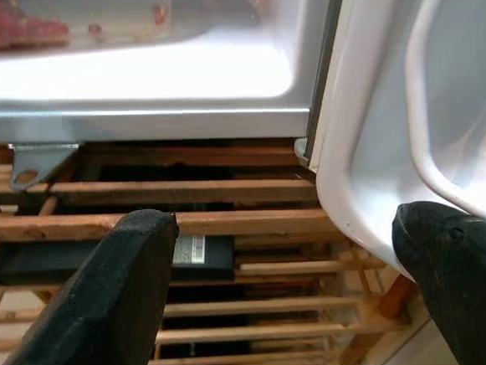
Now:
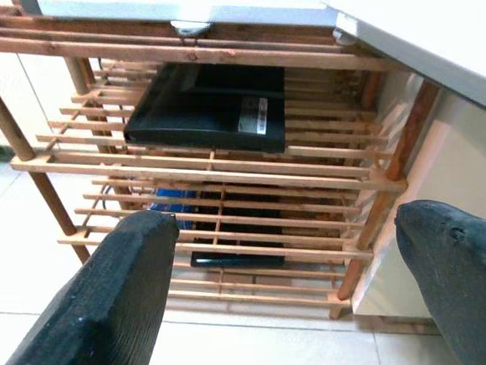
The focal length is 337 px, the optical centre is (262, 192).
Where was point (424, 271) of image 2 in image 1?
on the gripper
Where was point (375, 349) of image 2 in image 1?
out of view
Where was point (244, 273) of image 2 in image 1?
out of view
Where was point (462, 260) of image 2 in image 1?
on the gripper
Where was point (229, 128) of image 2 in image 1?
hidden
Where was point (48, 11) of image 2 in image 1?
out of view
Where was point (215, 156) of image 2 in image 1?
hidden
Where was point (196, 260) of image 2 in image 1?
hidden
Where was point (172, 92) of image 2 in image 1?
hidden
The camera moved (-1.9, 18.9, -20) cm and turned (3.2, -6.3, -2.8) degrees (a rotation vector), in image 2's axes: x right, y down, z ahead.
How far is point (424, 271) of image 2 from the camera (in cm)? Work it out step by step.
In image 1: it moves with the camera, so can't triangulate
Depth by eye ≈ 8.8 cm
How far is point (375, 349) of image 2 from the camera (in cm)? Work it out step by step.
In image 1: out of view, so can't triangulate
Depth by eye ≈ 80.0 cm
